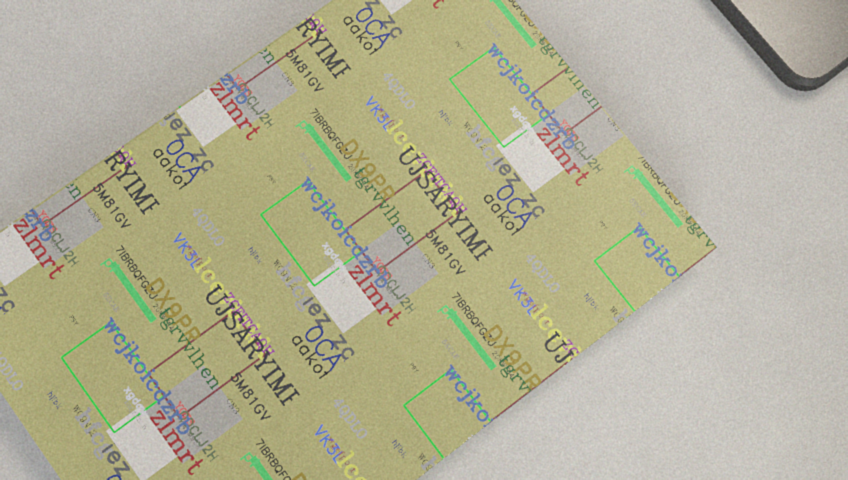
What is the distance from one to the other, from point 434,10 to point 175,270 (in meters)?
0.111

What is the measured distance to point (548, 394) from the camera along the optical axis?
374mm

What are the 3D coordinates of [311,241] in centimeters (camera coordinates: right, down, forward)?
(-3.3, 0.0, 36.9)

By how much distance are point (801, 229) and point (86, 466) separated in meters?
0.223

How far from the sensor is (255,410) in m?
0.358

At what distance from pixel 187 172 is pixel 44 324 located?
0.060 meters

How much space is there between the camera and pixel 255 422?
35.8 cm

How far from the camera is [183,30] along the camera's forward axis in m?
0.395

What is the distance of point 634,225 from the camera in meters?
0.372

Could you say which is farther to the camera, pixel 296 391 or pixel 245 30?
pixel 245 30

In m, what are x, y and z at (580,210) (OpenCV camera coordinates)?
(0.046, -0.009, 0.373)

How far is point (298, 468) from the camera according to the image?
1.166 feet

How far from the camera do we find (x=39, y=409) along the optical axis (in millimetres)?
357

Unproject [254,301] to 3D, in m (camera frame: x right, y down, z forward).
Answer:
(-0.049, 0.018, 0.365)

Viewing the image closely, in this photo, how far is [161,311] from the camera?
0.364 meters

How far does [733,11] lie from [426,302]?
0.133 meters

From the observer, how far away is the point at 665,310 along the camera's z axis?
1.245 feet

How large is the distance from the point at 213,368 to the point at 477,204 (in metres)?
0.090

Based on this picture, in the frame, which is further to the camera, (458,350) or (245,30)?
(245,30)

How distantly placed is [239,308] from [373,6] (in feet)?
0.330
